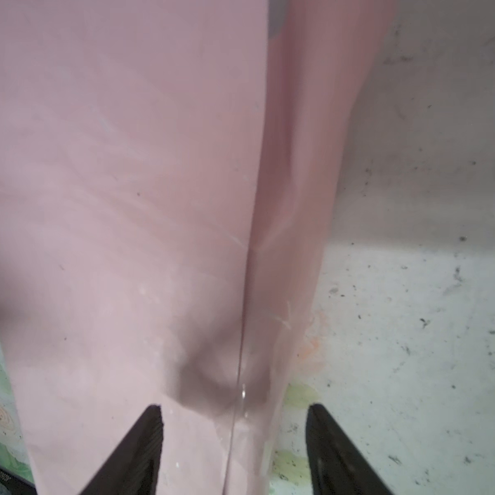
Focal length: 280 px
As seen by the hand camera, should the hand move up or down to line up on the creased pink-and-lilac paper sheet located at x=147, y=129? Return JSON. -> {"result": "up"}
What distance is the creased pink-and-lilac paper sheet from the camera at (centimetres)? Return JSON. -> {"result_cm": 7.4}
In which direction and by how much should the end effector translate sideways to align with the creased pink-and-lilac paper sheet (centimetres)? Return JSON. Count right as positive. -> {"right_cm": -2.2}
